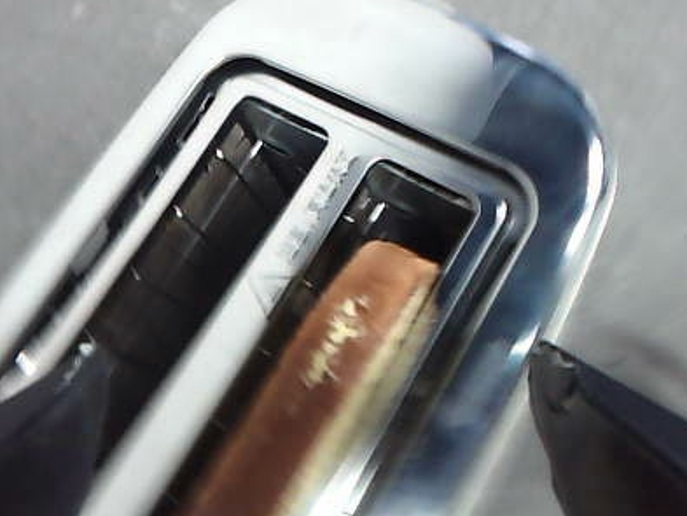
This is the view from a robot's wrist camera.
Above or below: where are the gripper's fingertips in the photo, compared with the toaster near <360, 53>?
Below.
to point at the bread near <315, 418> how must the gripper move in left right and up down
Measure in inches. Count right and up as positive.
0.0, -1.3
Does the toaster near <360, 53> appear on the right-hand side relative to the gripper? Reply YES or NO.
YES.
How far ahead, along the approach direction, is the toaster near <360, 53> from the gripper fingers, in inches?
6.1
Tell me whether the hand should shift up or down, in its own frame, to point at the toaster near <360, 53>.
up
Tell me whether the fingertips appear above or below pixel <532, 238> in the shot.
Below.
